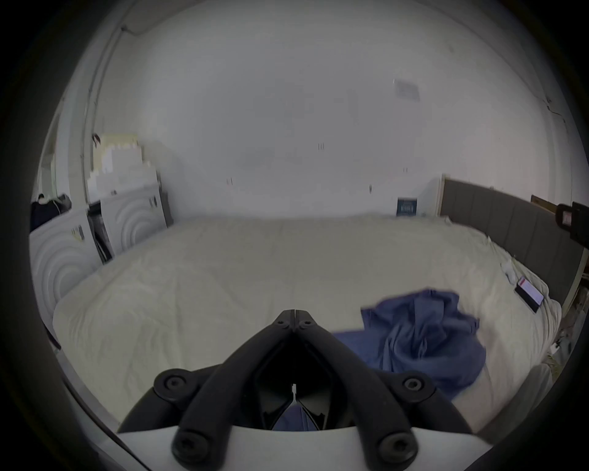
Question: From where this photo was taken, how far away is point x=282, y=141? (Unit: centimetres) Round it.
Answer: 83 centimetres.

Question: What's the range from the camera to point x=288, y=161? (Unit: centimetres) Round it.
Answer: 88 centimetres.

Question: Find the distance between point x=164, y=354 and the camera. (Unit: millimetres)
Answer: 193 millimetres.

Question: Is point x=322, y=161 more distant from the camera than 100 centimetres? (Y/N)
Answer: N.

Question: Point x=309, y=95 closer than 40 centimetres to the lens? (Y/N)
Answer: N.

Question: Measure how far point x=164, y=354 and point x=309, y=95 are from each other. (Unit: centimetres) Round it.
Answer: 108 centimetres.

